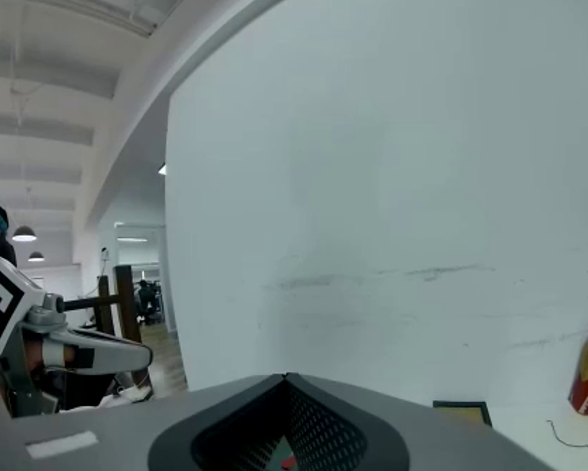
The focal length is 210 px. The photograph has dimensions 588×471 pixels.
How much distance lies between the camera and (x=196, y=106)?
0.842 m

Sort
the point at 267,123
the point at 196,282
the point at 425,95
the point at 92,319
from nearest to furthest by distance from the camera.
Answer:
the point at 425,95, the point at 267,123, the point at 196,282, the point at 92,319

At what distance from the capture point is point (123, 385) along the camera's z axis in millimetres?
1360

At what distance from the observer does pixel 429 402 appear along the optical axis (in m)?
0.313

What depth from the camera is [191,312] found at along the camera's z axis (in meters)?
0.764

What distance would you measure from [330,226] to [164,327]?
4905 millimetres

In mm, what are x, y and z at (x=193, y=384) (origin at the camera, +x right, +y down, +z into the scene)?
(-457, 656, 756)

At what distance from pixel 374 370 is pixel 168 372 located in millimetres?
2591

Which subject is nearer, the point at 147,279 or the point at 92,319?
the point at 92,319

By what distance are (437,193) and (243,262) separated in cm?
51.5

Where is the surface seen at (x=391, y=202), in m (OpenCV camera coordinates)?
(0.193, -0.070, 0.410)

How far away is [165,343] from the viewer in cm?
294.2

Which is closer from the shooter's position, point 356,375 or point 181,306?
point 356,375

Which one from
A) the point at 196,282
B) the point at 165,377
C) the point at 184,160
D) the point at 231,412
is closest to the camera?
the point at 231,412

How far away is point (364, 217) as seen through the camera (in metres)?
0.438

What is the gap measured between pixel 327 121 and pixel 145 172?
3.749 metres

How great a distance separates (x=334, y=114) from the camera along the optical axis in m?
0.490

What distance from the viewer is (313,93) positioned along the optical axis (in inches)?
20.73

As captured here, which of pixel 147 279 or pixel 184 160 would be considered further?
pixel 147 279

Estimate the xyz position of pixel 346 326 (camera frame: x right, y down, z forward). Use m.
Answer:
(0.117, 0.198, 0.435)

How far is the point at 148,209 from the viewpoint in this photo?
3584 millimetres

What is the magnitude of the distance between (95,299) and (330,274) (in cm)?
198.1

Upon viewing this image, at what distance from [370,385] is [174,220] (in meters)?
0.932
